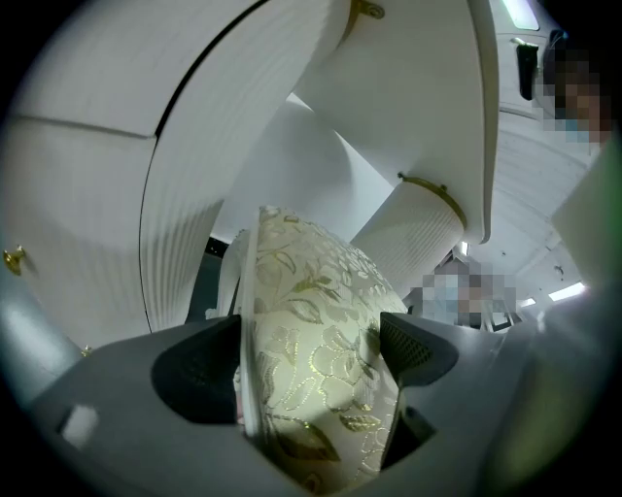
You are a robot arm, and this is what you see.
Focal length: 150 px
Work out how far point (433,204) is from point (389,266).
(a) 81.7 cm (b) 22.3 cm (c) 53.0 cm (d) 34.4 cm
b
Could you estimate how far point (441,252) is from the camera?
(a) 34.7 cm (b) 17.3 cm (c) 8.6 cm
a
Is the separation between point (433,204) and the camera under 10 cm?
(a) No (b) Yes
a
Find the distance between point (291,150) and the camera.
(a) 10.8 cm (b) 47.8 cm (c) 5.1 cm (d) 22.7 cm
b
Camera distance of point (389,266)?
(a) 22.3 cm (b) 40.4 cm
b
